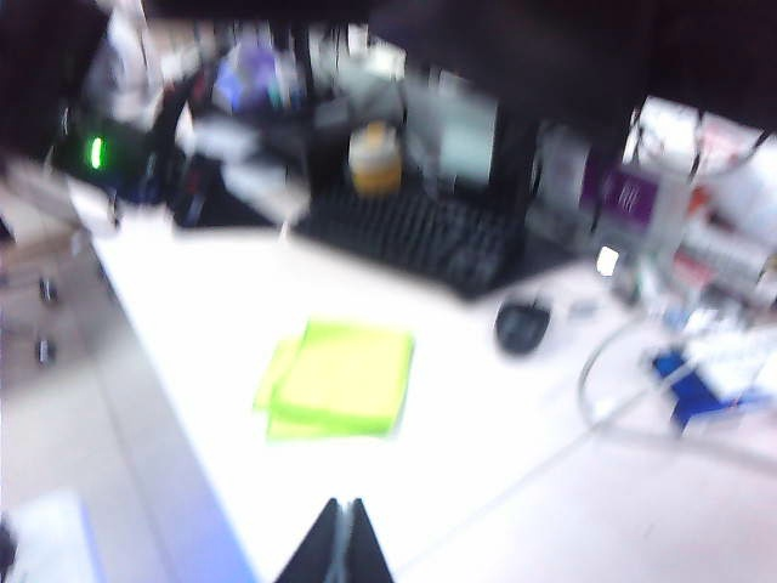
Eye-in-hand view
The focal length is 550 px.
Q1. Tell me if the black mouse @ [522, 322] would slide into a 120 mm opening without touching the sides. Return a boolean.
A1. True

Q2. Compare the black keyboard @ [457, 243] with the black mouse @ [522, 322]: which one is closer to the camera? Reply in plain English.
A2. Depth-wise, of the black keyboard @ [457, 243] and the black mouse @ [522, 322], the nearer is the black mouse.

